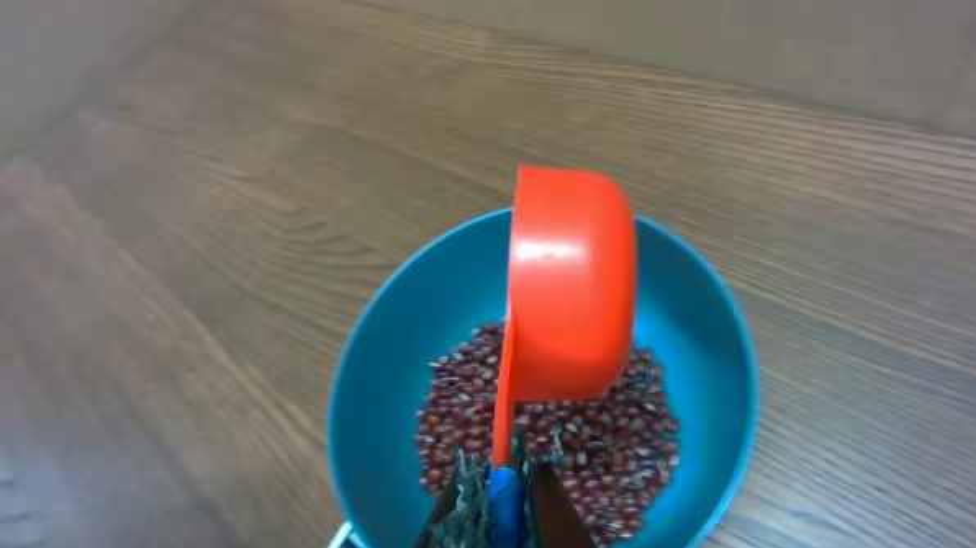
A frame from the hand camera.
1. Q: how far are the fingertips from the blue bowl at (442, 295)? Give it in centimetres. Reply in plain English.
Right now, the blue bowl at (442, 295) is 18.0 cm from the gripper tips.
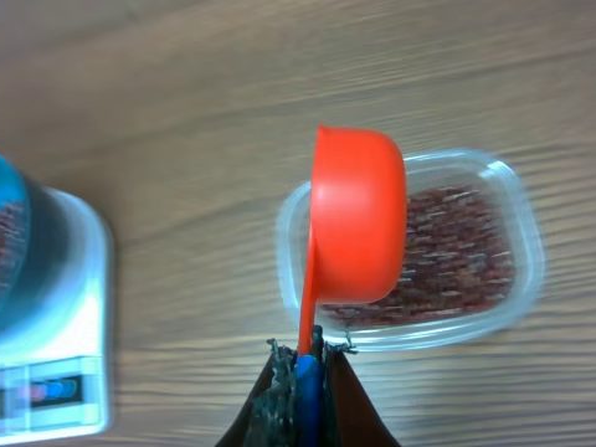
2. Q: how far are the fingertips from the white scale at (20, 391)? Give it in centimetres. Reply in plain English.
Right now, the white scale at (20, 391) is 37.1 cm from the gripper tips.
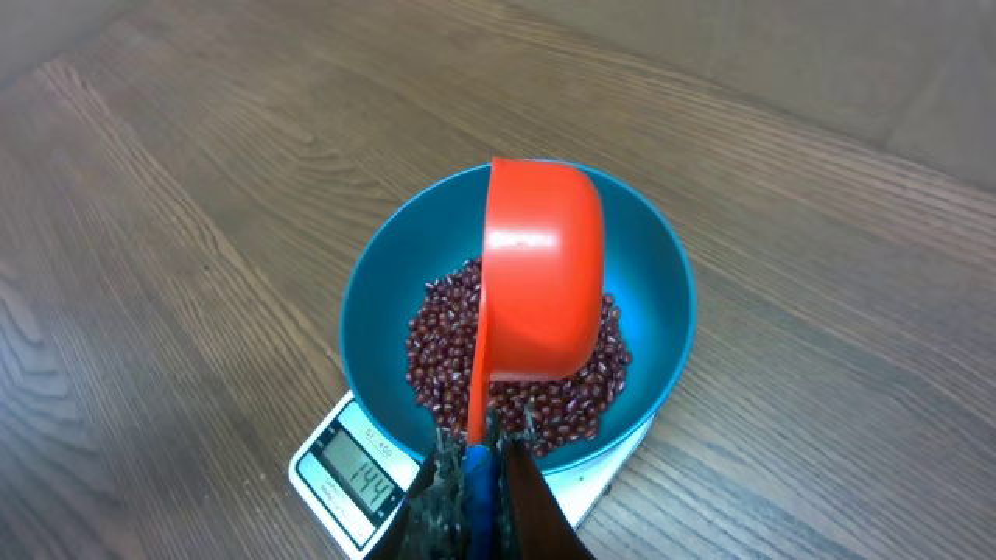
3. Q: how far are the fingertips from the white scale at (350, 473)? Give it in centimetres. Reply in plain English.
Right now, the white scale at (350, 473) is 23.4 cm from the gripper tips.
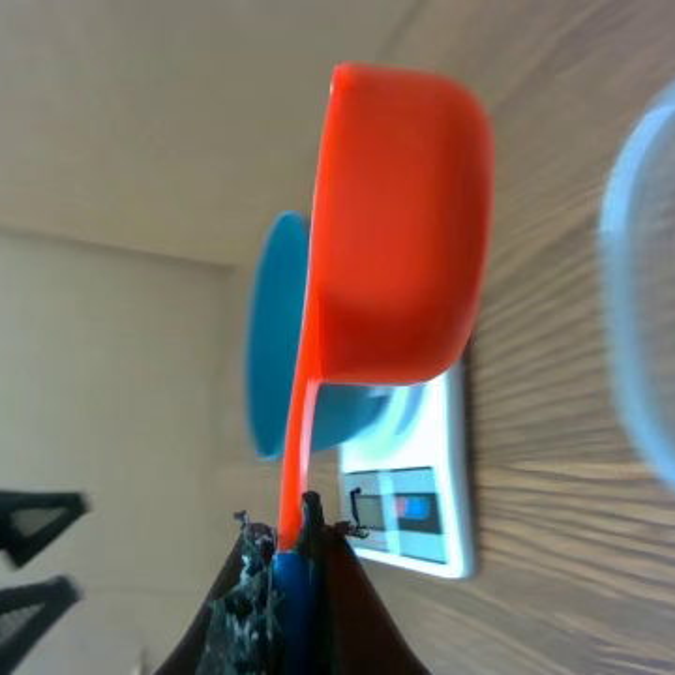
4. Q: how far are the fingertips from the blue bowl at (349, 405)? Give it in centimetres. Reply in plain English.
Right now, the blue bowl at (349, 405) is 26.7 cm from the gripper tips.
